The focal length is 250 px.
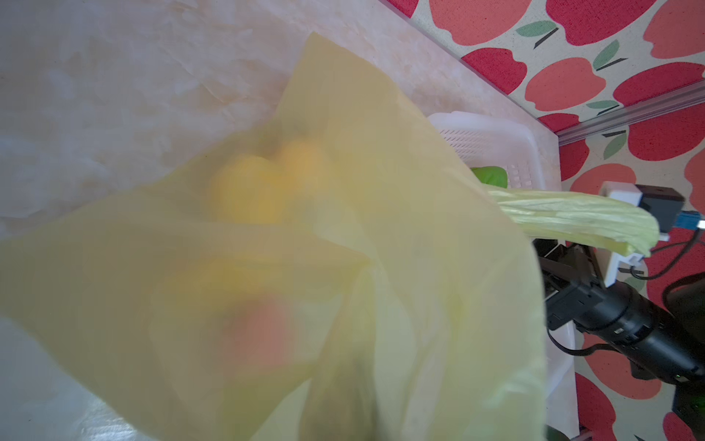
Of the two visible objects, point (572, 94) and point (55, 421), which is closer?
point (55, 421)

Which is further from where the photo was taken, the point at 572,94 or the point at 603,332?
the point at 572,94

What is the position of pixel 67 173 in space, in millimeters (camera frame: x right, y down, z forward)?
(-229, -32, 201)

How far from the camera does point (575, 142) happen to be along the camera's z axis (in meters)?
0.730

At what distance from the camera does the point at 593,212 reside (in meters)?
0.204

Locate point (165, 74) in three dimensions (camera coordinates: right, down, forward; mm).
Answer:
(-180, -131, 244)

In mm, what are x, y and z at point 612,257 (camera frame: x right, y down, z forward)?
(252, 37, 234)

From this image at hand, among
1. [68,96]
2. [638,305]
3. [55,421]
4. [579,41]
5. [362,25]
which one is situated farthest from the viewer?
[579,41]

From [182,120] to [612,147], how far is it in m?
0.968

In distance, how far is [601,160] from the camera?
0.673 metres

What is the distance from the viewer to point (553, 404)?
0.540 m

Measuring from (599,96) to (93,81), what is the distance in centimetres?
95.0

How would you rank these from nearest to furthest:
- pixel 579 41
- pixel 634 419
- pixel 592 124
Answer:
pixel 579 41 → pixel 634 419 → pixel 592 124

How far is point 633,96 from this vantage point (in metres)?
0.599

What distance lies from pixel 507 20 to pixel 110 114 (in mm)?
623

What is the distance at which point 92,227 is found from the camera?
20.1 cm

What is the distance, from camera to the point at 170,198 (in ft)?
0.760

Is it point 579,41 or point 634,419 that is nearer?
point 579,41

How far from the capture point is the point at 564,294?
22.8 centimetres

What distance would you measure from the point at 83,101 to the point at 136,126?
0.125 feet

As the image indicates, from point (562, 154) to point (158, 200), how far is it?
1.000 meters

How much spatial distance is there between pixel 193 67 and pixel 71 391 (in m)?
0.283

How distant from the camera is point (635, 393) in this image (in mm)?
552
